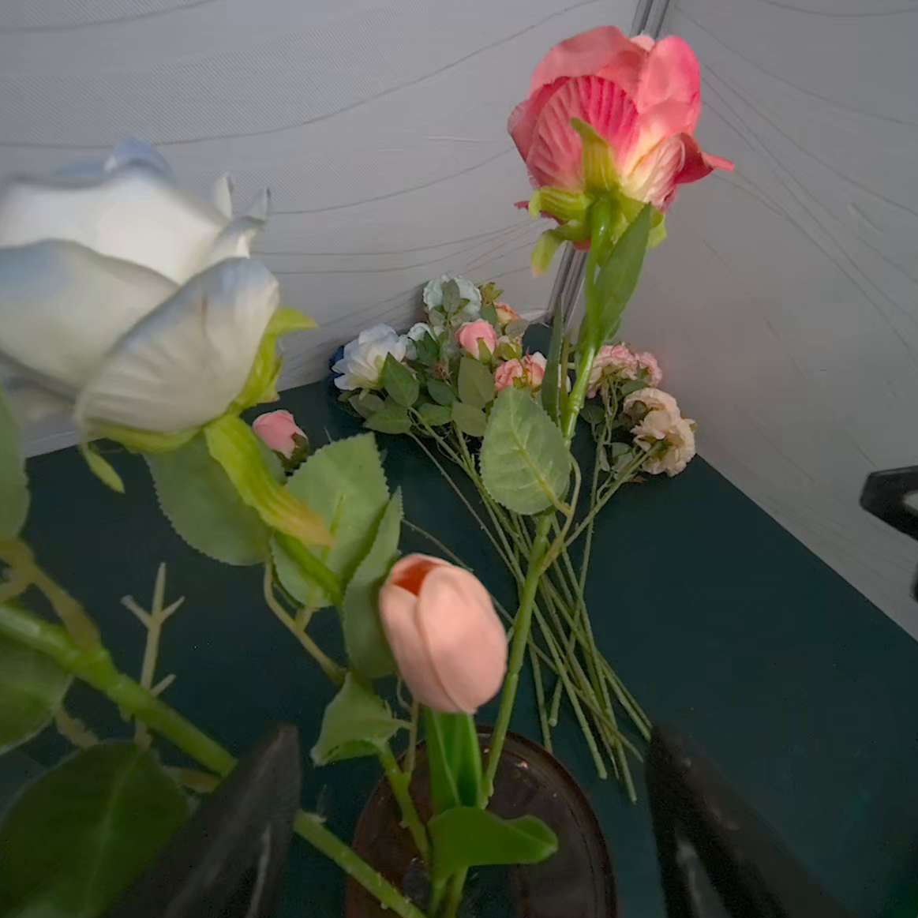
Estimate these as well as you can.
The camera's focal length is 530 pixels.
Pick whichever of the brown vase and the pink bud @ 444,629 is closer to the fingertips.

the pink bud

